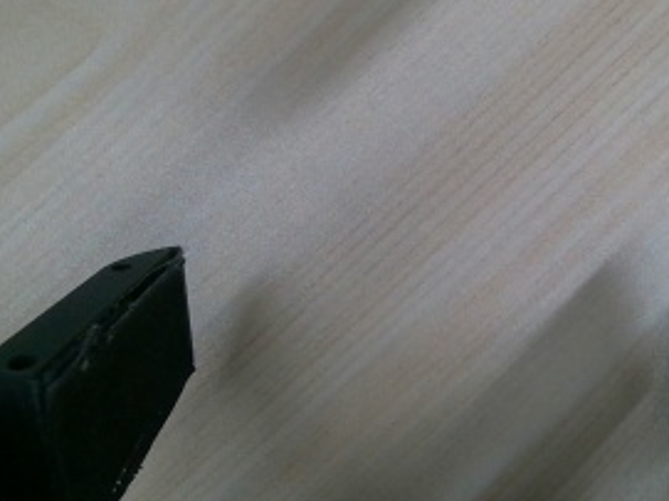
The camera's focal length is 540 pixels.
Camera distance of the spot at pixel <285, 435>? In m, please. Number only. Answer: 0.114
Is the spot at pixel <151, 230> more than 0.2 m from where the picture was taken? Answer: no
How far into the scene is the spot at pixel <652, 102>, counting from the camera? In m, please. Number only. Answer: 0.113
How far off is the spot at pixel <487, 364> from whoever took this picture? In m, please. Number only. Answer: 0.111
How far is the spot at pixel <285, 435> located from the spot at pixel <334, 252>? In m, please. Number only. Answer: 0.040
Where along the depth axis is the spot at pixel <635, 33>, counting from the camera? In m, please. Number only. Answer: 0.115
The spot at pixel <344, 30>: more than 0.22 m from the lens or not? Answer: no
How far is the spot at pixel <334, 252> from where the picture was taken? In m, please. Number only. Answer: 0.117
